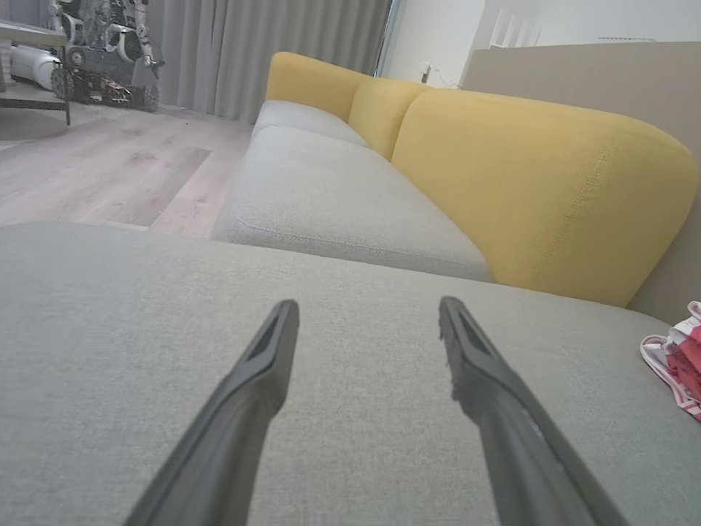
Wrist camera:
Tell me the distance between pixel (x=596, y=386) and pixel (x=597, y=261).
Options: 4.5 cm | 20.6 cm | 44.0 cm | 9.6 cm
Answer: 44.0 cm
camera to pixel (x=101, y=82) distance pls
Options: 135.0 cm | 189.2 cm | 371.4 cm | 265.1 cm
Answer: 265.1 cm
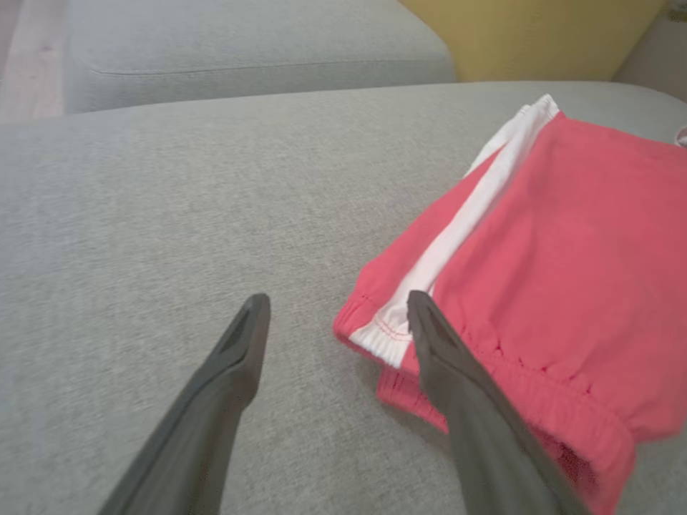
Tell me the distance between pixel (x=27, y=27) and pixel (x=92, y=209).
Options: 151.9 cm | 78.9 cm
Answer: 151.9 cm
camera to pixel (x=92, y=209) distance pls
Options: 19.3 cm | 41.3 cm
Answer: 19.3 cm
